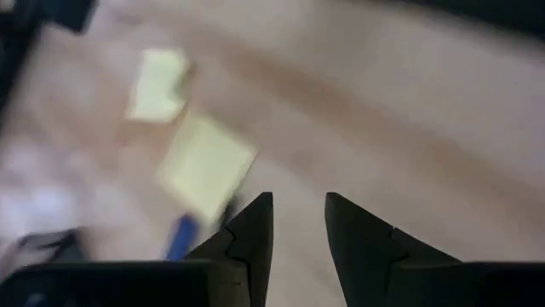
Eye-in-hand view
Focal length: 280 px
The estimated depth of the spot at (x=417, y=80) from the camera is 7 inches.
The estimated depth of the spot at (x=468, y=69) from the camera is 7 inches.
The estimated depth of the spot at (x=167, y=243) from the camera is 10 inches.
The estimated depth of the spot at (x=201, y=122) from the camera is 10 inches.
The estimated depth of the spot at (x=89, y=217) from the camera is 12 inches.
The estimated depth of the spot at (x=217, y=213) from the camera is 9 inches.
